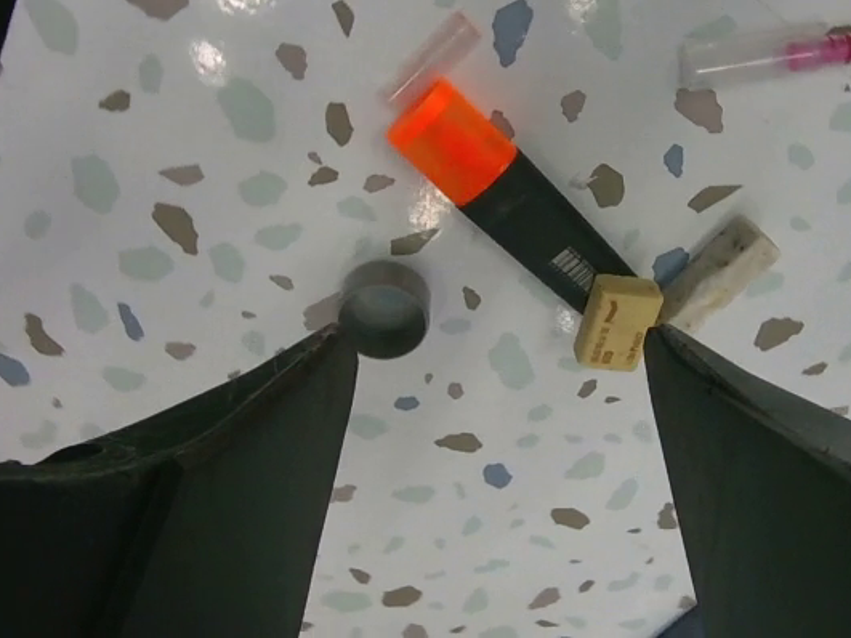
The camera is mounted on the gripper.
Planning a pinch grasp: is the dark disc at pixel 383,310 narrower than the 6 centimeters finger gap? yes
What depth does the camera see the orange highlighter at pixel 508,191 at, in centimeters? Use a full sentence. The orange highlighter at pixel 508,191 appears at a camera distance of 19.8 centimeters.
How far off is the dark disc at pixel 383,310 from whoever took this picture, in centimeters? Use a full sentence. Seen from the camera, the dark disc at pixel 383,310 lies at a depth of 22.4 centimeters.
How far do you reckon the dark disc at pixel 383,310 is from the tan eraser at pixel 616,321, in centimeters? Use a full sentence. Taking depth into account, the dark disc at pixel 383,310 and the tan eraser at pixel 616,321 are 8.1 centimeters apart.
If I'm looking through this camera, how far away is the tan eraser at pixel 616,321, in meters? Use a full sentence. The tan eraser at pixel 616,321 is at a depth of 0.213 meters.
